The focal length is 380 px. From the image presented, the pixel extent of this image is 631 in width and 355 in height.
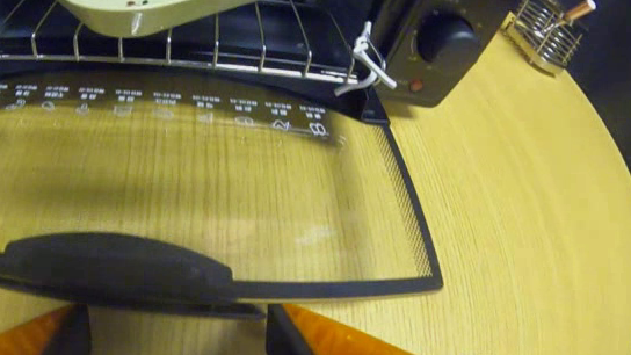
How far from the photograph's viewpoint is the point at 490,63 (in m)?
0.41

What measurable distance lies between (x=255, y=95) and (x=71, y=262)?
17.5 centimetres

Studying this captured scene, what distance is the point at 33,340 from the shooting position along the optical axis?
3.55 inches

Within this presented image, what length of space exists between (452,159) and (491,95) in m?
0.14

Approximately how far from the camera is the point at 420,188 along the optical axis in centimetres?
24.6

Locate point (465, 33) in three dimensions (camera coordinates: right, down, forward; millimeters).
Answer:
(94, -88, 193)

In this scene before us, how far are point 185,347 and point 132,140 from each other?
134 millimetres

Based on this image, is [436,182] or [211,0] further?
[436,182]

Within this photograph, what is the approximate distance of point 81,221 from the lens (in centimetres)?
16.0

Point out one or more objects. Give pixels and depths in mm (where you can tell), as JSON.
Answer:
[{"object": "oven rack", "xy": [140, 45], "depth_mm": 182}, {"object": "bench", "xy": [523, 193]}]

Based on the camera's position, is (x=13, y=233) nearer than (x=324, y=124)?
Yes

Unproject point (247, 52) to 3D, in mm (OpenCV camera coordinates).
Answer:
(-34, -80, 201)

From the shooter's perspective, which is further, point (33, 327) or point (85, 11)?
point (85, 11)

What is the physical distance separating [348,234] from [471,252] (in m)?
0.09

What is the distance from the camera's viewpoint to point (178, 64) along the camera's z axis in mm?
187

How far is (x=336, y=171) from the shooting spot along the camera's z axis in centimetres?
23.2

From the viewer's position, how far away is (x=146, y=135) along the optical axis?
20.3 centimetres

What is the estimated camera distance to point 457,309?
0.20 meters
